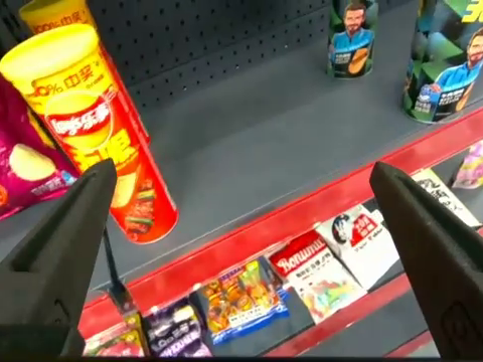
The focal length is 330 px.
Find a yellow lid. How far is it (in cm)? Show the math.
Position in the image: (45, 54)
Endpoints: (0, 72), (96, 33)
Size in the image = sqrt((96 - 0)^2 + (72 - 33)^2) = 104 px
True size ≈ 6.9 cm
Distance from the camera = focal length * true size / size in the image = 330 * 6.9 / 104 = 21.9 cm
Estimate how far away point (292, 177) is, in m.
0.369
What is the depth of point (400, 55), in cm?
48.7
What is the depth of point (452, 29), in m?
0.316
